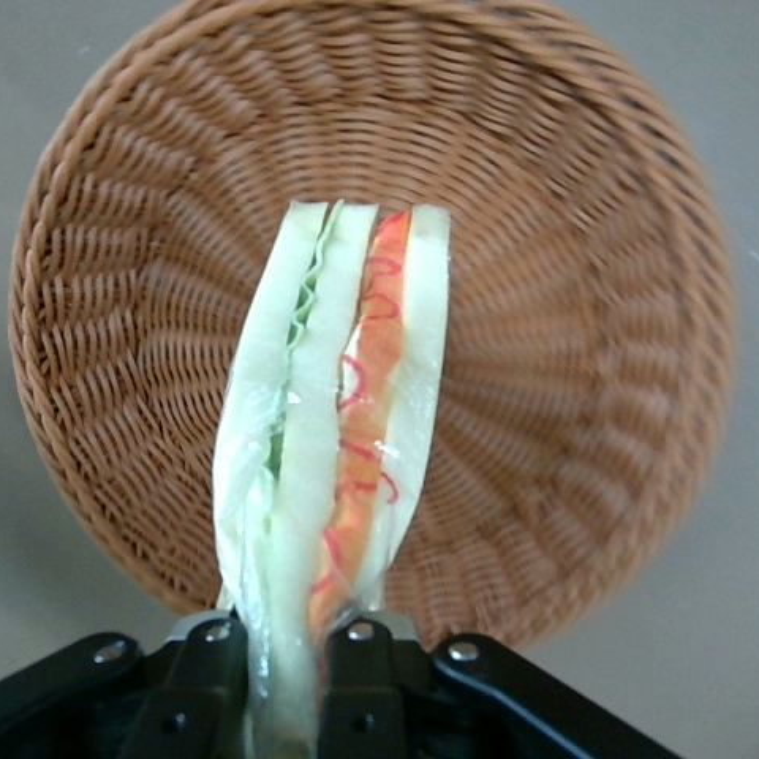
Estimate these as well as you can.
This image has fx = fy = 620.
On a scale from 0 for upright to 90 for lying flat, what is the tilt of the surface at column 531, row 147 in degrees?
29
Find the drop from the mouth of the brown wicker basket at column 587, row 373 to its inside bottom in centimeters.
5
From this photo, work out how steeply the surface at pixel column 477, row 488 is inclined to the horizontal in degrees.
1
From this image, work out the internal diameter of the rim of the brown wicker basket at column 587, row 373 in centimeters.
27
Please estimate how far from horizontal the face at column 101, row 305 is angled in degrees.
62
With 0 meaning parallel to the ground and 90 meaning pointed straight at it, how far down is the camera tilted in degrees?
75
